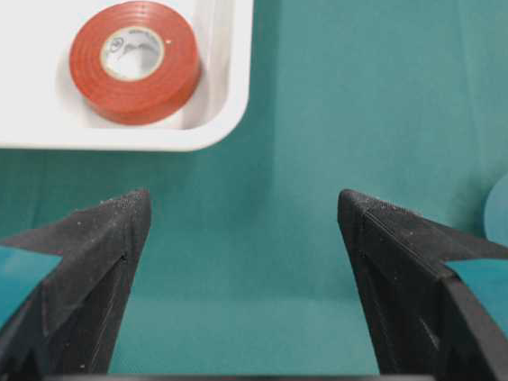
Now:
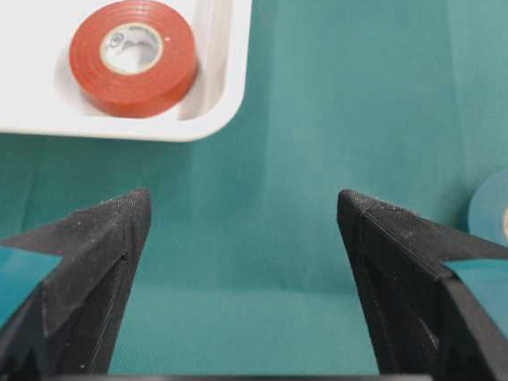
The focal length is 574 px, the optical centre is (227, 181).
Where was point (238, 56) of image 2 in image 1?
[241, 59]
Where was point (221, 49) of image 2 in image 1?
[223, 51]
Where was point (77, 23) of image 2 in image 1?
[77, 28]
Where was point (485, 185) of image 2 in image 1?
[501, 184]
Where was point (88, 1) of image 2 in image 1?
[87, 4]
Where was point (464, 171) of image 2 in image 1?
[478, 170]
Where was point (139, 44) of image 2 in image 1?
[139, 48]
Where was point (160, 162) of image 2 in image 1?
[166, 169]
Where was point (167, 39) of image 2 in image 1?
[168, 41]
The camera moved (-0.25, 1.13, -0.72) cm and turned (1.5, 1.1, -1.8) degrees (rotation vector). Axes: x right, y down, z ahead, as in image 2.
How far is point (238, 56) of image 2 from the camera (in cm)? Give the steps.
Match in image 1: (241, 59)
Lens distortion: small
Corrected for the turn = (241, 59) rotated by (-1.5, -1.1, 1.8) degrees = (234, 75)
Shift in y = 75 − 56 = 19 px
Pixels from centre = 75 − 181 = -106 px
Depth = (focal length × move down − pixels from centre × move ahead) / shift = (574 × 1.13 − (-106) × (-0.72)) / 19 = (648.62 − 76.32) / 19 = 572.3 / 19 = 30.1 cm
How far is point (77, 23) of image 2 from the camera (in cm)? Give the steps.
Match in image 1: (77, 28)
Lens distortion: small
Corrected for the turn = (77, 28) rotated by (-1.5, -1.1, 1.8) degrees = (71, 38)
Shift in y = 38 − 23 = 15 px
Pixels from centre = 38 − 181 = -143 px
Depth = (focal length × move down − pixels from centre × move ahead) / shift = (574 × 1.13 − (-143) × (-0.72)) / 15 = (648.62 − 102.96) / 15 = 545.66 / 15 = 36.4 cm
